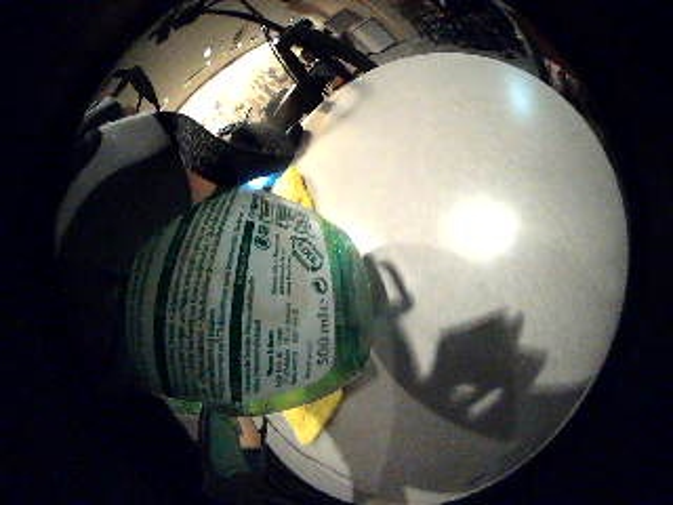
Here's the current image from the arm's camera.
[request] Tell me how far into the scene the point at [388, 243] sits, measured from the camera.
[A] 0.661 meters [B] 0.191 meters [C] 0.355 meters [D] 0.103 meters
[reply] [D] 0.103 meters
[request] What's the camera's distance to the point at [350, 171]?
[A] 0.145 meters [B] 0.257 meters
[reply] [A] 0.145 meters
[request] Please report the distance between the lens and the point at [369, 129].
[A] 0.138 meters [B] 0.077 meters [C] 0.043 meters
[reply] [A] 0.138 meters
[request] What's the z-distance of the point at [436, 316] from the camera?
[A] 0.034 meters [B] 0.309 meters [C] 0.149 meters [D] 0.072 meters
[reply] [D] 0.072 meters
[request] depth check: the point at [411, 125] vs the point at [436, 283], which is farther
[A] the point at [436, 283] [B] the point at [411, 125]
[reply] [B] the point at [411, 125]
